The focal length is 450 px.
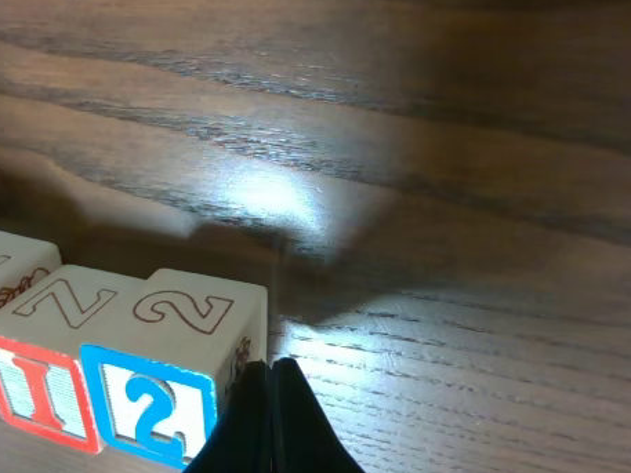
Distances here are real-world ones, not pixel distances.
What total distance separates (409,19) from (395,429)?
0.089 m

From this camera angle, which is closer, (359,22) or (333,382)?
(359,22)

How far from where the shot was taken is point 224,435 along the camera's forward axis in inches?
2.54

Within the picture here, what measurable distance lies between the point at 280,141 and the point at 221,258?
0.031 metres

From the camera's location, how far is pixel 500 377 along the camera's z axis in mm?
97

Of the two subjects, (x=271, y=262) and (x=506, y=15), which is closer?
(x=506, y=15)

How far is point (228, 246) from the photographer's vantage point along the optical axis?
0.098 metres

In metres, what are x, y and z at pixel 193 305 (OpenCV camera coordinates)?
(-0.025, 0.014, 0.091)

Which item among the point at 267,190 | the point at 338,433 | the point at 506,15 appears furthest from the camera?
the point at 338,433

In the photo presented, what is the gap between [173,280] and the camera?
0.323 ft

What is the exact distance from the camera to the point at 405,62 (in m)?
0.074

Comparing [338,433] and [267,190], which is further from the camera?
[338,433]

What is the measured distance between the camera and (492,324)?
0.092 m

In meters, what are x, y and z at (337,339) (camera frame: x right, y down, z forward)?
(0.005, 0.023, 0.102)

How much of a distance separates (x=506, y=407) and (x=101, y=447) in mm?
87

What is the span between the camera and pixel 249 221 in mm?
94

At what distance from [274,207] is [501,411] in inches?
2.57

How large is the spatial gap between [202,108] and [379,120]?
0.034 m

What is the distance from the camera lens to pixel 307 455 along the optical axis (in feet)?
0.200

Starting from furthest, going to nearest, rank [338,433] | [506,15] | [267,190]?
[338,433], [267,190], [506,15]

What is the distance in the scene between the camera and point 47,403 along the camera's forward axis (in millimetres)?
89

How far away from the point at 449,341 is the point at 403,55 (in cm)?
5.7

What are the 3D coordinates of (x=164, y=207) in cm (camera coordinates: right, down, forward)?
(-3.4, -0.7, 9.7)
